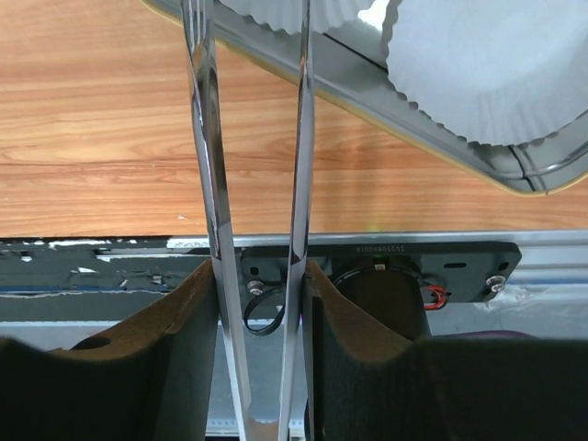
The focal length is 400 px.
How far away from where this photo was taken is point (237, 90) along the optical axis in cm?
19.0

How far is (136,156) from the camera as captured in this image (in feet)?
0.72

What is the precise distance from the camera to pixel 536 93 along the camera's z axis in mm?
178

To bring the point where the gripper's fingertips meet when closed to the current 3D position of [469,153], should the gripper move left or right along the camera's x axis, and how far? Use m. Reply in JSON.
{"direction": "right", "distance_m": 0.088}

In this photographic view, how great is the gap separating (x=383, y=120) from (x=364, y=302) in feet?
0.48

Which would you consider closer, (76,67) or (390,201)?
(76,67)

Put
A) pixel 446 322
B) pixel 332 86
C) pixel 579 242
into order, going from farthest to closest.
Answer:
pixel 446 322 > pixel 579 242 > pixel 332 86

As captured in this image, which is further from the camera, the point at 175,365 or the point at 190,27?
the point at 190,27

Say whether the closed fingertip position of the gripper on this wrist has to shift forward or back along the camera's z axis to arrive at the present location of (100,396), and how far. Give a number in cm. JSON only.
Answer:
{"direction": "back", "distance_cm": 9.9}

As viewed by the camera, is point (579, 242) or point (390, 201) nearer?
point (390, 201)

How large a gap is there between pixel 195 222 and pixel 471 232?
0.19 metres

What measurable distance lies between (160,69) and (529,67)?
16.5 centimetres

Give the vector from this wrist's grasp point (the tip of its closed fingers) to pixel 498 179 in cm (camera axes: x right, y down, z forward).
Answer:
(9.6, -3.5, 1.6)

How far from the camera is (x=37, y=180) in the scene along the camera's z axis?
233mm

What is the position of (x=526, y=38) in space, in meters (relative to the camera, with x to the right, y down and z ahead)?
(0.097, -0.076, 0.167)

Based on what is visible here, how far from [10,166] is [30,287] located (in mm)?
144

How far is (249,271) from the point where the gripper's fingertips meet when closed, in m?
0.15

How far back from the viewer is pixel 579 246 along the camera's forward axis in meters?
0.29

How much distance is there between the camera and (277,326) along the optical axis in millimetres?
343

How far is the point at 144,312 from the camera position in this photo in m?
0.09

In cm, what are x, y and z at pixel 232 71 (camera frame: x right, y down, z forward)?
(-2.9, -7.0, 18.2)

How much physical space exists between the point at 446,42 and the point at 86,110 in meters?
0.17

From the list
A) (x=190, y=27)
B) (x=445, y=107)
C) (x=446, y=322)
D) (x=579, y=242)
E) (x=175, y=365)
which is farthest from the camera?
(x=446, y=322)

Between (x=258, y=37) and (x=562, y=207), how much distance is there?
0.745 feet

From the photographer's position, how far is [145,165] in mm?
225

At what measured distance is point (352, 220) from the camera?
0.26 meters

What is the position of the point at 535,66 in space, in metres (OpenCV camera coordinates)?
(0.105, -0.067, 0.175)
